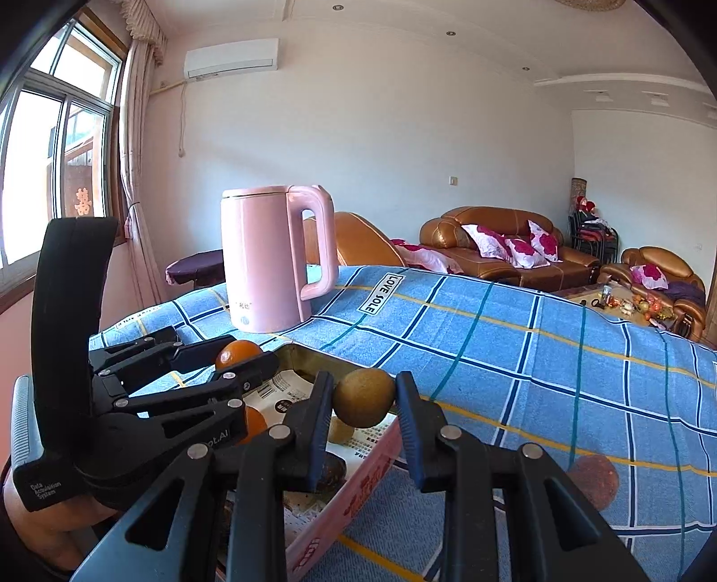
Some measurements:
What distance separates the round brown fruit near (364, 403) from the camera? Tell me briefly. 0.11 m.
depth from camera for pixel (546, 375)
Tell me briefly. 0.26 m, roughly.
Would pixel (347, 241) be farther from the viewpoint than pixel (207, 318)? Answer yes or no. Yes
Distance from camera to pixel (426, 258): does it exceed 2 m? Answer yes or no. No
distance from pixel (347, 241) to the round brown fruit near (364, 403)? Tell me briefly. Close to 1.13 m.
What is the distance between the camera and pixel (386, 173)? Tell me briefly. Looks like 2.26 m.
